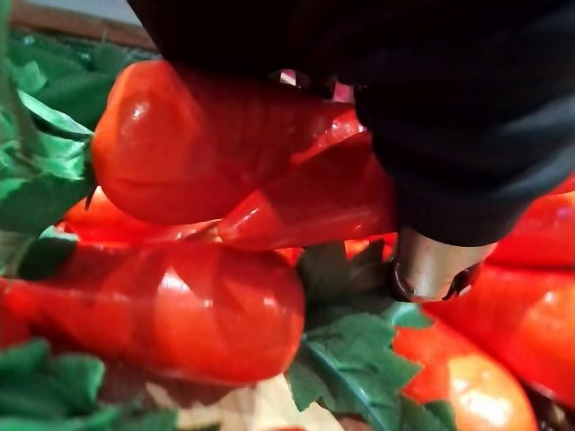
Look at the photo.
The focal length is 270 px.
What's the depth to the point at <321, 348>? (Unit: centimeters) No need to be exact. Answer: around 11 cm
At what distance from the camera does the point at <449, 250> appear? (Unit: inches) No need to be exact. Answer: around 3 in
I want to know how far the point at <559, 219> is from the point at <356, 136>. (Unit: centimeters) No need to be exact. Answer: around 11 cm
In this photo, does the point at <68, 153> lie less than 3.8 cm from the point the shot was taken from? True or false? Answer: false
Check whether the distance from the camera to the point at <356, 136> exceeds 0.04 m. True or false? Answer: true
